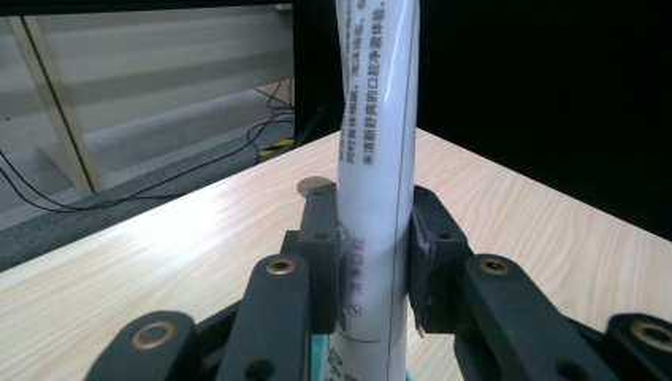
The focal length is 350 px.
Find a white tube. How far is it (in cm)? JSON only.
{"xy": [365, 351], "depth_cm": 9.2}
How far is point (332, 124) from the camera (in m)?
1.515
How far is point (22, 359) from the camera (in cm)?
22.9
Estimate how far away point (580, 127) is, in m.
0.768
